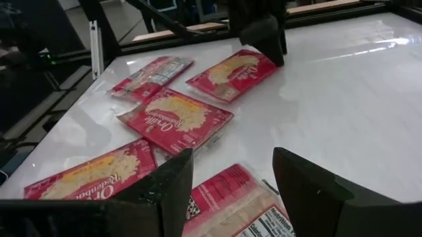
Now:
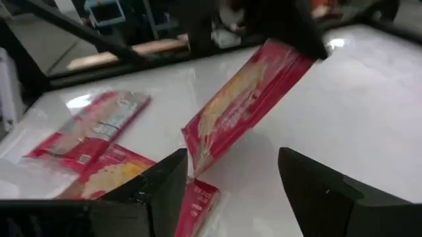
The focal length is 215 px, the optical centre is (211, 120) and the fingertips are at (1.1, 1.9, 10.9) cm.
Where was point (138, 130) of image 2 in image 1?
[183, 79]
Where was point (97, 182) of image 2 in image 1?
[155, 105]
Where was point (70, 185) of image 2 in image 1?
[137, 106]
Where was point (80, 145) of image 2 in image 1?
[143, 86]
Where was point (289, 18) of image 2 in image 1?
out of view
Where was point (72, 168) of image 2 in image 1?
[138, 98]
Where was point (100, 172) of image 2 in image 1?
[156, 100]
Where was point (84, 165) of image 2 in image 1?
[146, 97]
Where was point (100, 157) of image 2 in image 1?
[156, 93]
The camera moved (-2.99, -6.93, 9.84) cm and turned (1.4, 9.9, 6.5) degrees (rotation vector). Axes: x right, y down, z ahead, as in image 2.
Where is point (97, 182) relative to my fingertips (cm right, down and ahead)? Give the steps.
Same point in image 1: (155, 105)
Lens distortion: small
Without the rotation = (155, 105) rotated by (-1.4, -9.9, -6.5) degrees = (112, 119)
Disparity in y = 119 - 182 = -63 px
Pixels from centre = 119 - 120 = -1 px
Depth = (focal length * move down - pixels from centre * move ahead) / disparity = (215 * (-6.93) - (-1) * 9.84) / (-63) = (-1489.95 - (-9.84)) / (-63) = -1480.11 / (-63) = 23.5 cm
Right of the camera: about -12.6 cm
Down from the camera: about 6.9 cm
Offset = (right, down, depth) - fingertips = (-12.6, 6.9, 23.5) - (1.1, 1.9, 10.9) = (-13.7, 5.0, 12.6) cm
Between the fingers? no
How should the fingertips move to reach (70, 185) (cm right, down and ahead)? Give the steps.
Same point in image 1: (137, 106)
Lens distortion: small
Without the rotation = (137, 106) rotated by (-1.4, -9.9, -6.5) degrees = (92, 122)
Disparity in y = 122 - 185 = -63 px
Pixels from centre = 122 - 120 = 2 px
Depth = (focal length * move down - pixels from centre * move ahead) / disparity = (215 * (-6.93) - 2 * 9.84) / (-63) = (-1489.95 - 19.68) / (-63) = -1509.63 / (-63) = 24.0 cm
Right of the camera: about -16.0 cm
Down from the camera: about 7.4 cm
Offset = (right, down, depth) - fingertips = (-16.0, 7.4, 24.0) - (1.1, 1.9, 10.9) = (-17.1, 5.5, 13.1) cm
Between the fingers? no
